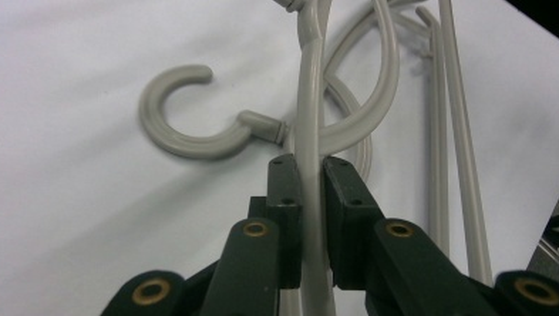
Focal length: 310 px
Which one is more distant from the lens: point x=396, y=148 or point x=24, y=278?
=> point x=396, y=148
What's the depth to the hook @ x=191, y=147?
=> 0.169 metres
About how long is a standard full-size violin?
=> About 60 cm.
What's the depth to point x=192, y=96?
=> 0.193 metres
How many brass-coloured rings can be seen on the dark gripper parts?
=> There are four brass-coloured rings.
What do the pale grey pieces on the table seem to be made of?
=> They seem to be made of smooth plastic or plastic-coated metal.
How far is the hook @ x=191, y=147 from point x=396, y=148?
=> 0.140 metres
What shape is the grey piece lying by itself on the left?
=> It is curved like a hook or a letter C.
